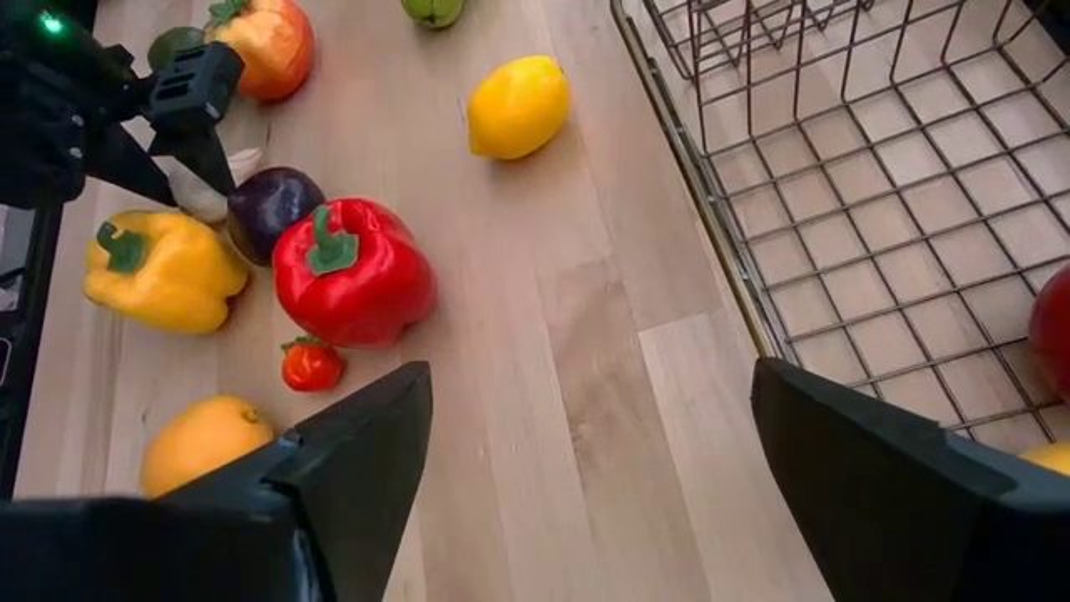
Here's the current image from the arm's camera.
Query: Please work out how wide the red pepper at (355, 278) is.
[a] 167 millimetres
[b] 75 millimetres
[c] 112 millimetres
[d] 249 millimetres
Result: [b] 75 millimetres
Query: The lemon at (519, 102): how wide?
[a] 31 millimetres
[b] 111 millimetres
[c] 59 millimetres
Result: [c] 59 millimetres
Query: Which is farther away in this picture, the red tomato at (313, 365) or the red pepper at (355, 278)?
[a] the red tomato
[b] the red pepper
Result: [a] the red tomato
